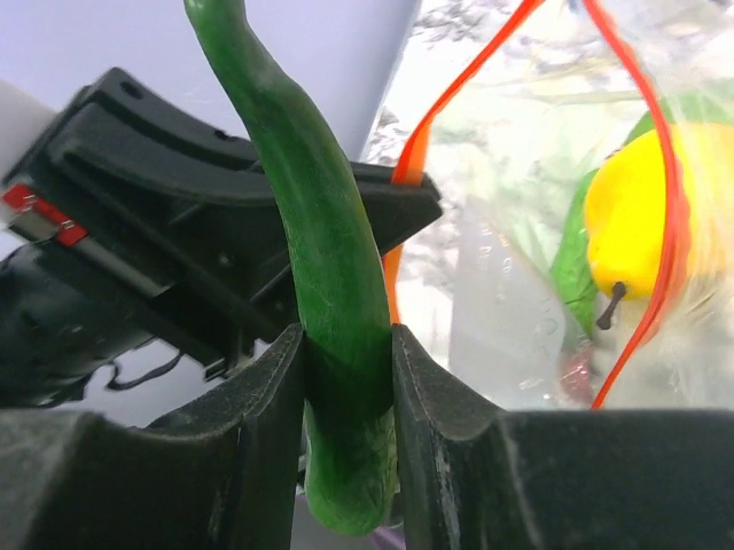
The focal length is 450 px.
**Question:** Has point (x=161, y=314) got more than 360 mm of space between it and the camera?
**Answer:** no

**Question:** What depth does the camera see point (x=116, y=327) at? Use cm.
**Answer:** 16.4 cm

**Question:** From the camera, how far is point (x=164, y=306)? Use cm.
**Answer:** 15.2 cm

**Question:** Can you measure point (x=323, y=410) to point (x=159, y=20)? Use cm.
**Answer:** 48.1 cm

